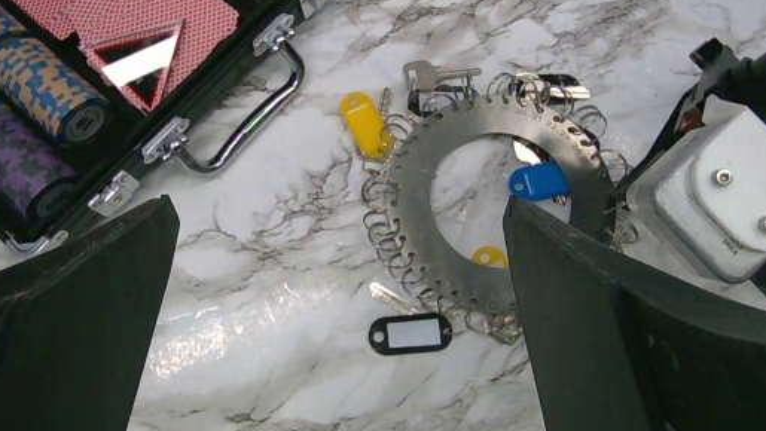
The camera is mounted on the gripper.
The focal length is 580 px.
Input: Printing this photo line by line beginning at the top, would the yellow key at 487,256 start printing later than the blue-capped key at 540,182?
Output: Yes
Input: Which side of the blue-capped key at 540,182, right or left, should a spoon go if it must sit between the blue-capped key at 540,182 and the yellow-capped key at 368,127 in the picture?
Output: Left
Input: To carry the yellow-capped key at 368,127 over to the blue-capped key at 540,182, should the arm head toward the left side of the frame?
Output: No
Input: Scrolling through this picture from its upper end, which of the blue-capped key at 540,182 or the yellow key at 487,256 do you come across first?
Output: The blue-capped key
